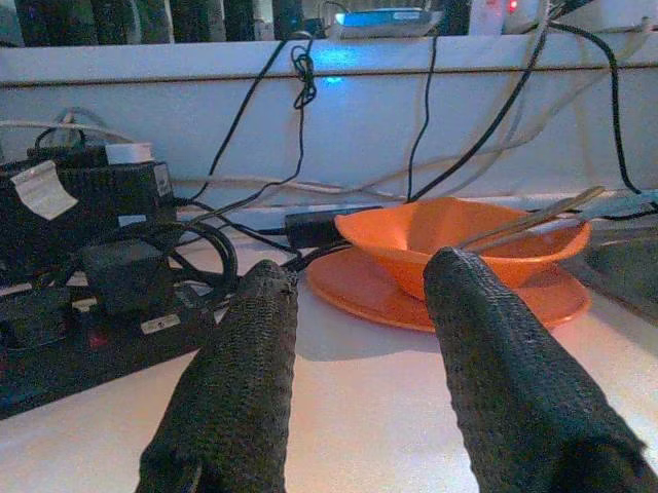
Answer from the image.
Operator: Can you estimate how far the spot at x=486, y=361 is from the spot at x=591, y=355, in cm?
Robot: 26.5 centimeters.
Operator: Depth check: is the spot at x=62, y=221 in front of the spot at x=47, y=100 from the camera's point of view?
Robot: Yes.
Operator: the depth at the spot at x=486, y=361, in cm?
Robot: 6.8 centimeters.
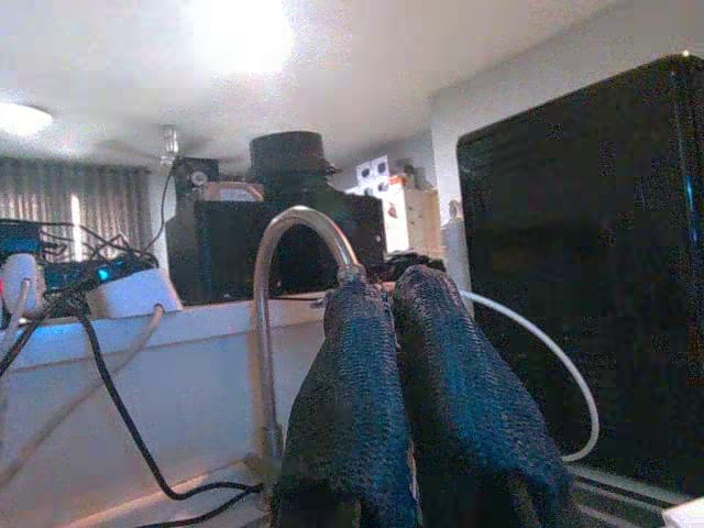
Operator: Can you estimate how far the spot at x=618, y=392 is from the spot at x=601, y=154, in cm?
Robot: 27.5 centimeters.
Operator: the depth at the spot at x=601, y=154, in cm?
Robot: 50.2 centimeters.
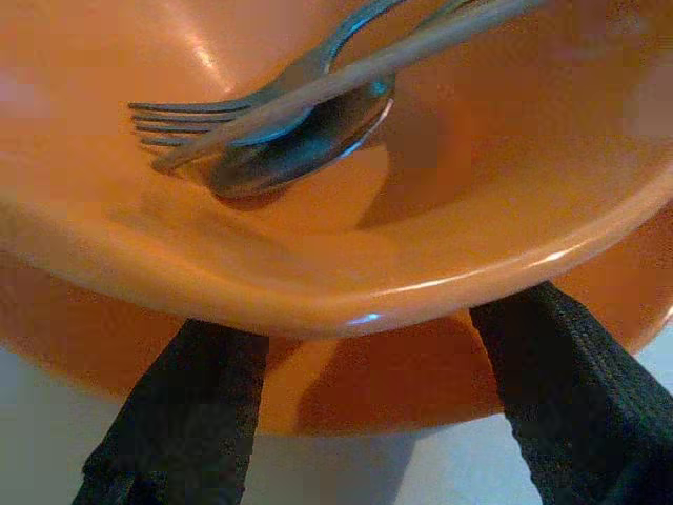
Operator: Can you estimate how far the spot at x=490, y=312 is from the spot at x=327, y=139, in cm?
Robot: 5.5 centimeters.
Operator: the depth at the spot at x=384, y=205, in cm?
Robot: 11.1 centimeters.
